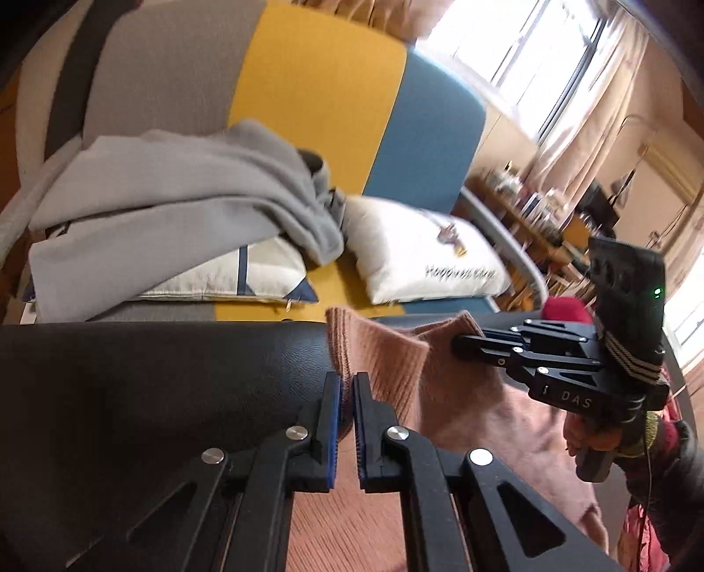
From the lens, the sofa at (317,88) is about 46.4 centimetres away.
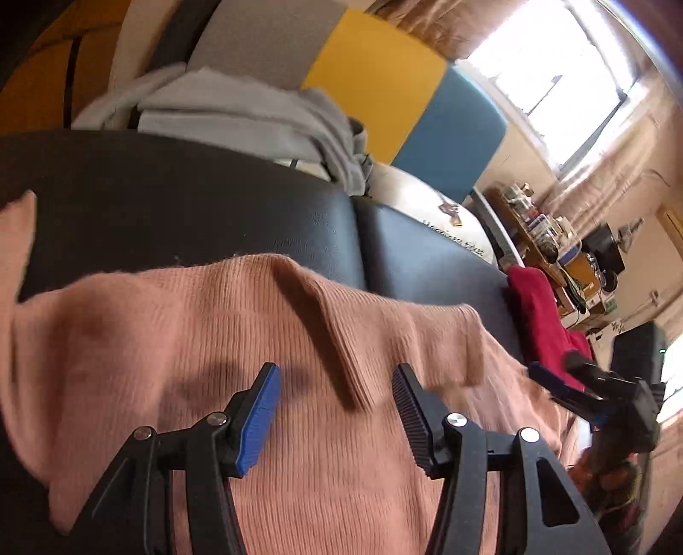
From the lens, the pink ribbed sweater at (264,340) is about 16.0 centimetres away.
